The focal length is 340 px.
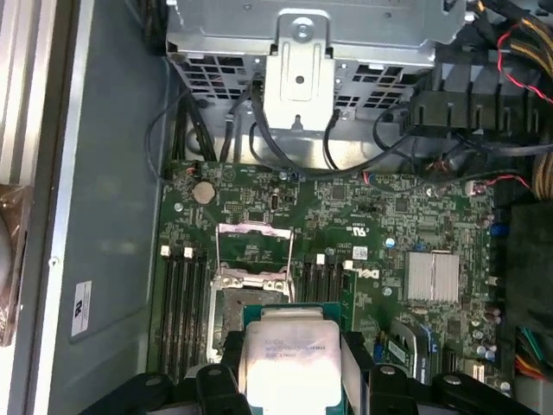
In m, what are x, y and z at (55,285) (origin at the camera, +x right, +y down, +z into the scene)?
(-0.106, 0.036, 0.165)

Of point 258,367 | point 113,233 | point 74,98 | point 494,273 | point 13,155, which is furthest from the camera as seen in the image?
point 13,155

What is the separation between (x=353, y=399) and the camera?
122 mm

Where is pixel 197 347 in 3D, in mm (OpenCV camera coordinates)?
(-69, 122, 305)

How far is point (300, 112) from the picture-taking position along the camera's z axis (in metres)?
0.237

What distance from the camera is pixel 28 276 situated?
16.4cm

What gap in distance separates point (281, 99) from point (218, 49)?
0.059 meters

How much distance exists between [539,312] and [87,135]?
329 millimetres

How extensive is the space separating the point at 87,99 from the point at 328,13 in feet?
0.563

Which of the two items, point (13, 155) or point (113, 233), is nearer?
point (113, 233)

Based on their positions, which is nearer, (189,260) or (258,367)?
(258,367)

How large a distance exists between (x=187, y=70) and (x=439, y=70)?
0.190 m

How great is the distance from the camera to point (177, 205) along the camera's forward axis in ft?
1.033

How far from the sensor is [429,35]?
0.227 meters

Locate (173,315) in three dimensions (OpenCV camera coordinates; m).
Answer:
(-0.091, 0.093, 0.306)

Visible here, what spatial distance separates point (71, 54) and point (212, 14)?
110 millimetres

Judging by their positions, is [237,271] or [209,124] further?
[209,124]

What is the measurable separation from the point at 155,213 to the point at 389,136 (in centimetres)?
23.3

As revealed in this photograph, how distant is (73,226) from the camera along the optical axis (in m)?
0.190

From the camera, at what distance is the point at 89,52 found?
0.575 feet

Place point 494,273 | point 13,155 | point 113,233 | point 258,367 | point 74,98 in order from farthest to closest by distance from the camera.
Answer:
1. point 13,155
2. point 494,273
3. point 113,233
4. point 74,98
5. point 258,367

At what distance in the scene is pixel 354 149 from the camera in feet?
1.086

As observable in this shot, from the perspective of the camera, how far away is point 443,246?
30.9 cm
